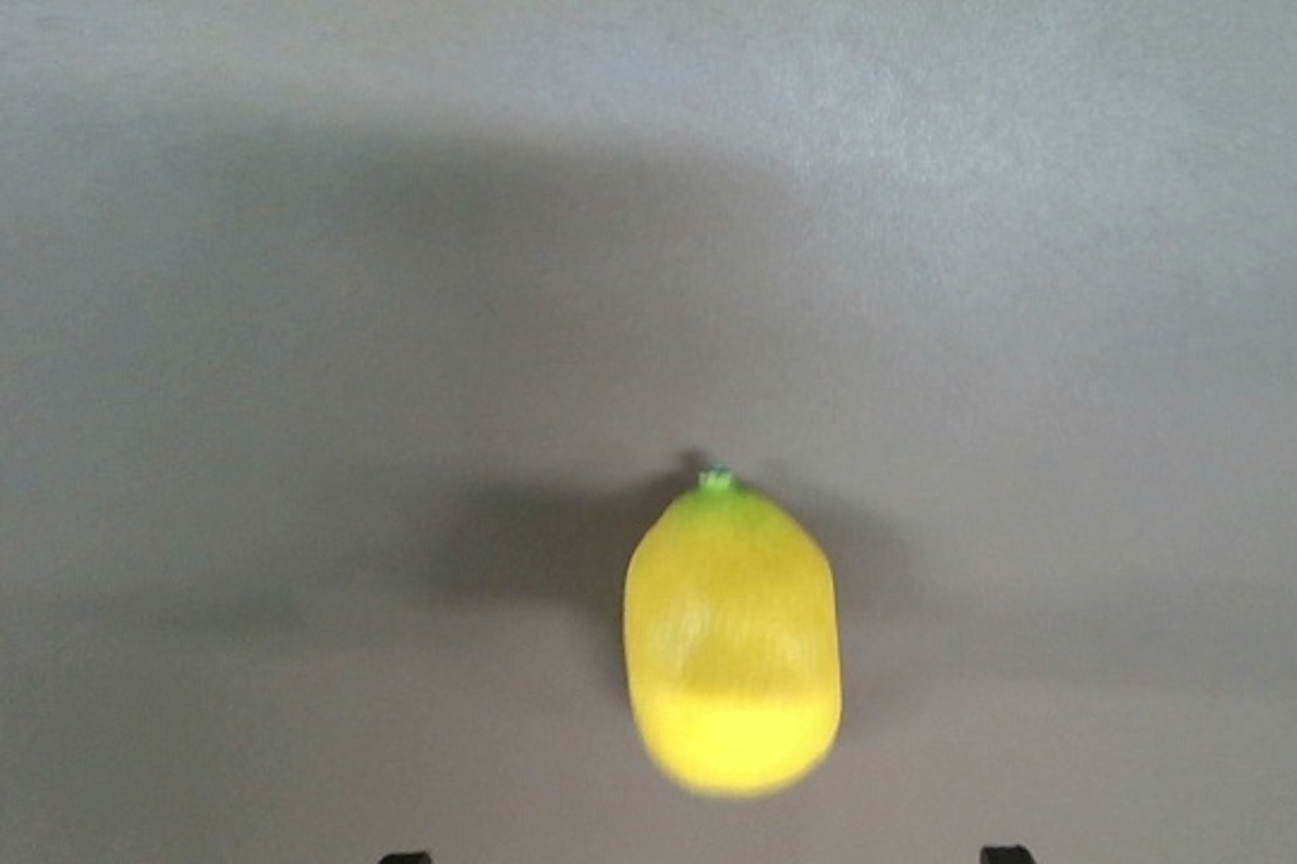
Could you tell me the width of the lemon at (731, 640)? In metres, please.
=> Something like 0.053 metres.
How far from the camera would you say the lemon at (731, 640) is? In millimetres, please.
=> Approximately 224 millimetres.
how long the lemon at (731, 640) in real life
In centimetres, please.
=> I'd guess 8.5 centimetres.
